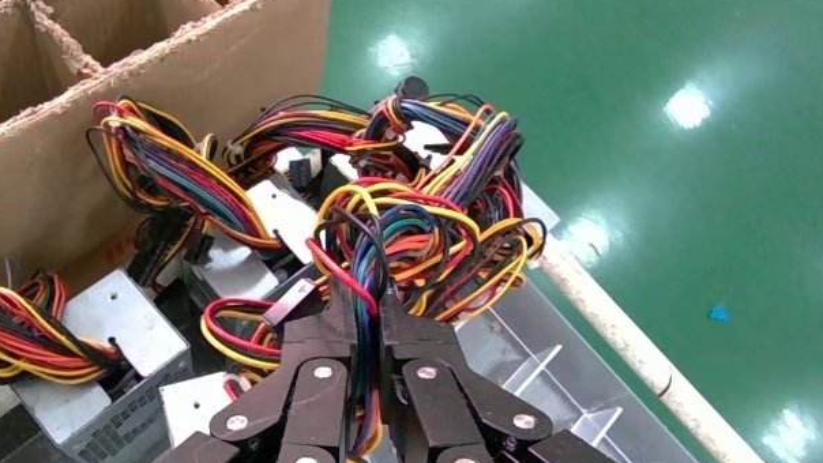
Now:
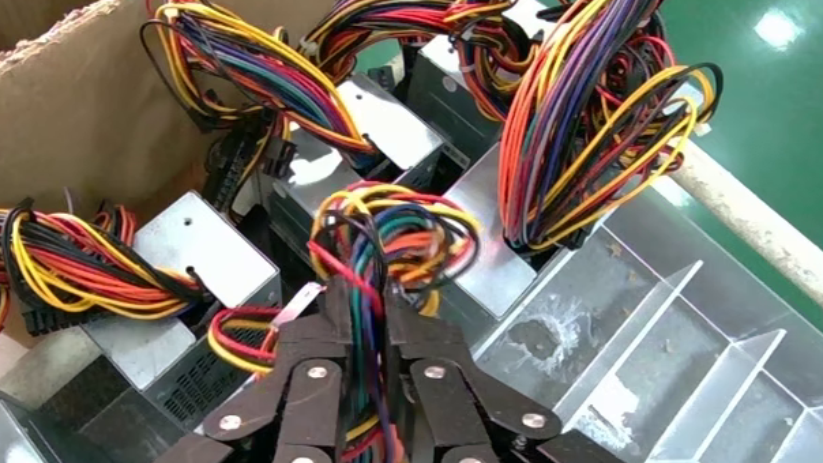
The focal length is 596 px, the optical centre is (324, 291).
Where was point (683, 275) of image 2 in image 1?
[547, 354]
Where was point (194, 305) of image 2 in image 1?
[112, 372]
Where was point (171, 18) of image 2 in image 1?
[113, 128]
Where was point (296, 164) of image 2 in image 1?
[213, 252]
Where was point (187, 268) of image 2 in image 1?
[109, 339]
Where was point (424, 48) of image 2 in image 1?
[334, 156]
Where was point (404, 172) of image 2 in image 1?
[304, 266]
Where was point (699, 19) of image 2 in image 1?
[610, 103]
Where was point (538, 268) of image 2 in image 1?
hidden
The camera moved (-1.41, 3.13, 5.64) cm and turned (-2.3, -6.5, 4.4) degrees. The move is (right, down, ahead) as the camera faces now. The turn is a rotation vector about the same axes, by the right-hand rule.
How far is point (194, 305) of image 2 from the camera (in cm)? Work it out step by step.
Match in image 1: (112, 372)
Lens distortion: small
Corrected for the turn = (112, 372) rotated by (2.3, 6.5, -4.4) degrees = (192, 358)
Parallax in y = 358 − 305 = 53 px
Pixels from centre = 358 − 291 = 67 px
Depth = (focal length × move down − pixels from centre × move ahead) / parallax = (596 × 3.13 − 67 × 5.64) / 53 = (1865.48 − 377.88) / 53 = 1487.6 / 53 = 28.1 cm
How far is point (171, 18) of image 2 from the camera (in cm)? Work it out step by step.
Match in image 1: (113, 128)
Lens distortion: small
Corrected for the turn = (113, 128) rotated by (2.3, 6.5, -4.4) degrees = (172, 122)
Parallax in y = 122 − 18 = 104 px
Pixels from centre = 122 − 291 = -169 px
Depth = (focal length × move down − pixels from centre × move ahead) / parallax = (596 × 3.13 − (-169) × 5.64) / 104 = (1865.48 − (-953.16)) / 104 = 2818.64 / 104 = 27.1 cm
